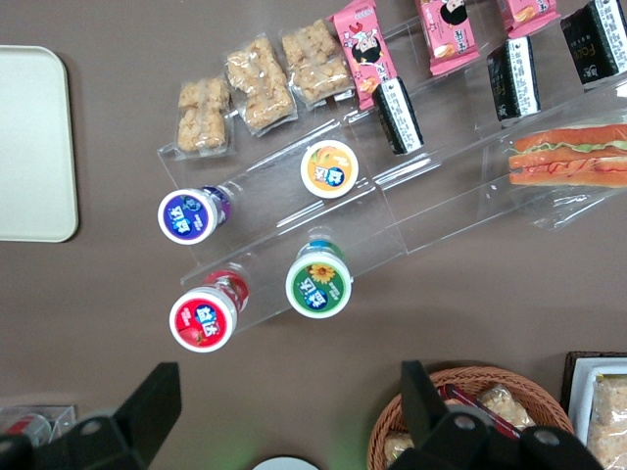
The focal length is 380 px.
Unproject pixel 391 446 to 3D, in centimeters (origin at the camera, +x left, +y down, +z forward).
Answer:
(-10.8, 30.9, 54.9)

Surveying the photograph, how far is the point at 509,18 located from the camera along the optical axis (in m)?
0.438

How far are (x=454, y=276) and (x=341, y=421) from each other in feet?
0.937

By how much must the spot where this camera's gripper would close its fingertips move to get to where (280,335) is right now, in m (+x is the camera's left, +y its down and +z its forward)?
(0.046, 0.097, 0.412)

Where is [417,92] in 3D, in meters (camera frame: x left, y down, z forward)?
(-0.134, -0.191, 0.502)

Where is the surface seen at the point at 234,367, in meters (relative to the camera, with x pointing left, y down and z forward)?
(0.127, 0.203, 0.577)

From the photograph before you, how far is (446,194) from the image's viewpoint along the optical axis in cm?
52.6

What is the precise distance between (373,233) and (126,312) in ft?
1.274

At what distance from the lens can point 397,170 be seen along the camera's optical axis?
52.0 cm

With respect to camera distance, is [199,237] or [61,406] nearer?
[199,237]

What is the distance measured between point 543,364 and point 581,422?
3.32 inches

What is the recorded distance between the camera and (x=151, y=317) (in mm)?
568

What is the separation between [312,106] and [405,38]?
5.90 inches

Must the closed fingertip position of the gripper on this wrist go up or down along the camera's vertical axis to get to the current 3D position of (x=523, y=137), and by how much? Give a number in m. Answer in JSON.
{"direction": "up", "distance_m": 0.146}

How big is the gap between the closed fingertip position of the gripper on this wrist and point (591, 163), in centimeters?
29.2

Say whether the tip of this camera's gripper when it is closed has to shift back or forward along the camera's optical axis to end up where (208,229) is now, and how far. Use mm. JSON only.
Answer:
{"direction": "forward", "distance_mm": 217}

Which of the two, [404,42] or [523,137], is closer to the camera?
[523,137]

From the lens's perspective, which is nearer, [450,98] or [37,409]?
[450,98]

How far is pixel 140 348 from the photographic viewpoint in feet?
1.890

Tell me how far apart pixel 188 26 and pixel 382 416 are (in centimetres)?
60.0

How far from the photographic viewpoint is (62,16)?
1.647 feet

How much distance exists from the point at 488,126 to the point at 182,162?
0.423 meters

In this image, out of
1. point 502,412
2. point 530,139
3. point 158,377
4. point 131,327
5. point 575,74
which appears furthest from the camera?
point 131,327

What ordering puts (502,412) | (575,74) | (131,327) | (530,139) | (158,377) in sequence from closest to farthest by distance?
1. (158,377)
2. (530,139)
3. (575,74)
4. (502,412)
5. (131,327)

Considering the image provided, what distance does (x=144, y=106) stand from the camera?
519 millimetres

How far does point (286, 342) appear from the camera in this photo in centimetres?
56.9

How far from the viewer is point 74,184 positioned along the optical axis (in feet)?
1.754
